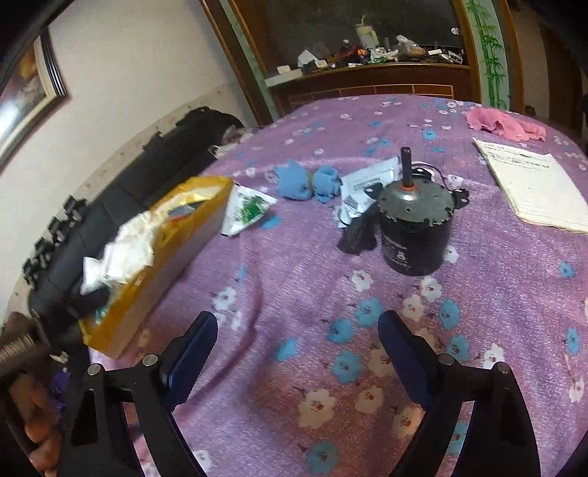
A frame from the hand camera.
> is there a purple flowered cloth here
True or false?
true
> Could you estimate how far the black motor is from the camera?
125 millimetres
